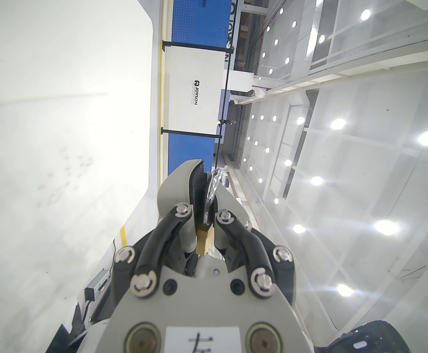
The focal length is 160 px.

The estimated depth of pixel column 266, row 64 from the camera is 10.74m.
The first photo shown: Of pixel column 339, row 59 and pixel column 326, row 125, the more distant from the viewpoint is pixel column 326, row 125.
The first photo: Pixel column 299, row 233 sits 8.01m from the camera.
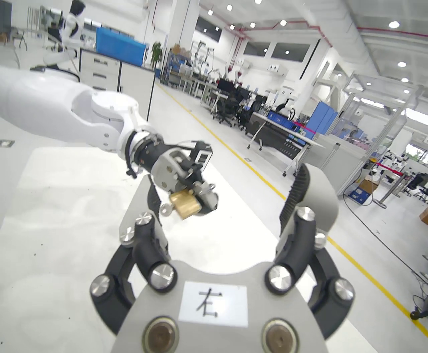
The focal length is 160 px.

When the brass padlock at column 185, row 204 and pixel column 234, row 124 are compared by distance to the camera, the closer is the brass padlock at column 185, row 204.
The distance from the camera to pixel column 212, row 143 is 3.10m.
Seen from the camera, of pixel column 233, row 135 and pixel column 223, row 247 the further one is pixel column 233, row 135.
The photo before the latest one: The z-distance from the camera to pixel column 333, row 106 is 6.95m.
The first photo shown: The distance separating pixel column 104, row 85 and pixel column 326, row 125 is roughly 9.35m.
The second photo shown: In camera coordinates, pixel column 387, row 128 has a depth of 2.28m.
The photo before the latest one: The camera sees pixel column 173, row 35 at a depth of 2.56m.
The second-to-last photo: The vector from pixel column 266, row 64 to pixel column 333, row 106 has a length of 6.18m.
